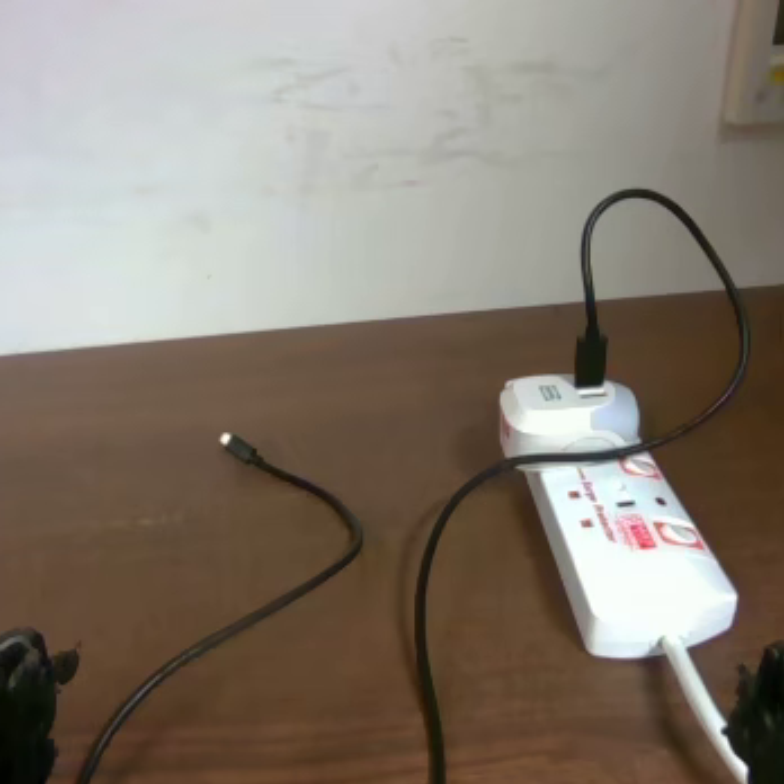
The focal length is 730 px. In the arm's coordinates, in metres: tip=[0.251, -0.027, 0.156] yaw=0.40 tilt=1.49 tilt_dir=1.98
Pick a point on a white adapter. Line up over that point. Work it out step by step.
White adapter: pixel (559, 413)
Where the gripper would land: below the picture
Offset right in the picture: about 0.067 m
Offset up in the picture: about 0.253 m
Picture right, in the arm's axes = (cos(yaw), sin(yaw)) = (cos(0.40), sin(0.40)) = (0.921, 0.389)
Picture up, in the arm's axes = (-sin(yaw), cos(yaw)) = (-0.389, 0.921)
Move = offset right * picture right + offset up * picture up = 0.067 * (0.921, 0.389) + 0.253 * (-0.389, 0.921) = (-0.037, 0.259) m
New position = tip + move = (0.251, -0.027) + (-0.037, 0.259) = (0.214, 0.232) m
Length of the move = sqrt((-0.037)^2 + 0.259^2) = 0.262 m
Lined up already (within 0.02 m)? 0.262 >= 0.02, so no
